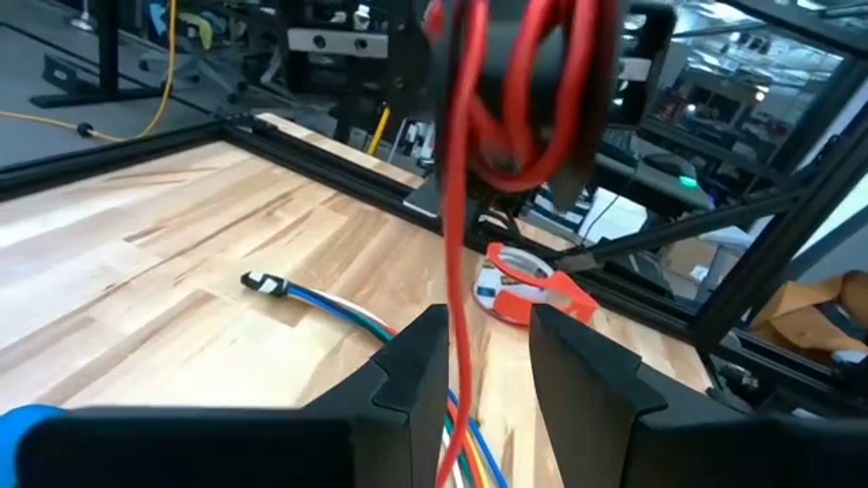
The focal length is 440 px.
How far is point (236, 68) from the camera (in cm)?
324.5
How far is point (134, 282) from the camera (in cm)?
35.1
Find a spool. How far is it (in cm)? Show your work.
Position in the image: (517, 283)
Endpoints: (479, 272), (591, 317)
Size in pixels = √((591 - 479)² + (317 - 272)²) = 121 px
Real size ≈ 12.9 cm
Distance from the camera = focal length · real size / size in pixels = 440 · 12.9 / 121 = 46.9 cm
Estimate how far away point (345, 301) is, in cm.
41.3
